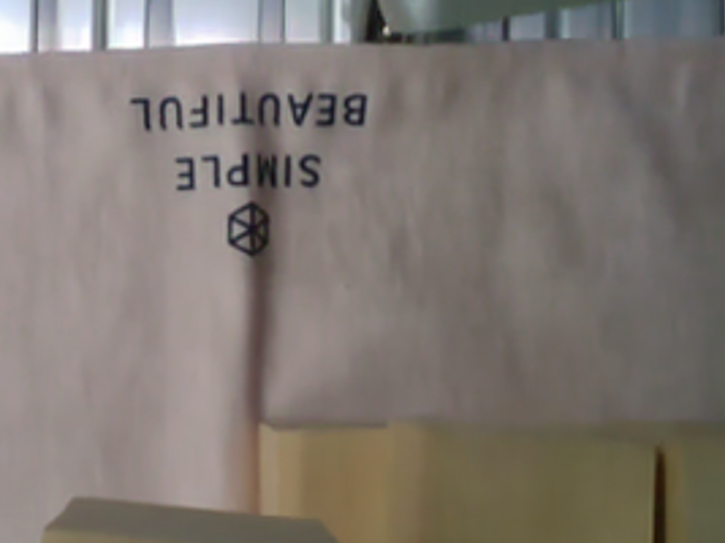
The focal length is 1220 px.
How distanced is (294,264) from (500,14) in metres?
0.186

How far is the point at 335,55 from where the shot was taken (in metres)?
0.422

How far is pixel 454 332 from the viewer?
17.02 inches

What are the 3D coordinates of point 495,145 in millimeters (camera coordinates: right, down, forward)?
(46, -44, 437)

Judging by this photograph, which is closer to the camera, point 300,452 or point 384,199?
point 300,452

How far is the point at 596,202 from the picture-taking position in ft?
1.451

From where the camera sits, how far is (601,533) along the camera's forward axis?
0.316 meters

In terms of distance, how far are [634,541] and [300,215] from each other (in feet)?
0.542

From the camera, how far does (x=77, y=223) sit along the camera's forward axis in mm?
410

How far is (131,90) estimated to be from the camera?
16.29 inches

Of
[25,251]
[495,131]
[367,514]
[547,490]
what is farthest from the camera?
[495,131]

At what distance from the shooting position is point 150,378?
1.350ft

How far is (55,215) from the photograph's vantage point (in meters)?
0.409

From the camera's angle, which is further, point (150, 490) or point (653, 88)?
point (653, 88)

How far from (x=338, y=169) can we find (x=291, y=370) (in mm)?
72

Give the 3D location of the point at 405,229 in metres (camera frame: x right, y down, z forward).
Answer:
(0.015, -0.015, 0.431)

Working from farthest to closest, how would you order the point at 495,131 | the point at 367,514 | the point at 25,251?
the point at 495,131 > the point at 25,251 > the point at 367,514

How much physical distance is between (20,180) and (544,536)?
0.210m

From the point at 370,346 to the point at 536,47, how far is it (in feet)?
0.389

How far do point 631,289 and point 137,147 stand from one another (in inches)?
7.03

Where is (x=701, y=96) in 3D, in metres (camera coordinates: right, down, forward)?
(0.117, -0.061, 0.449)

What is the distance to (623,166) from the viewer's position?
44.4 centimetres

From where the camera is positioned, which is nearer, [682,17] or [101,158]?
[101,158]
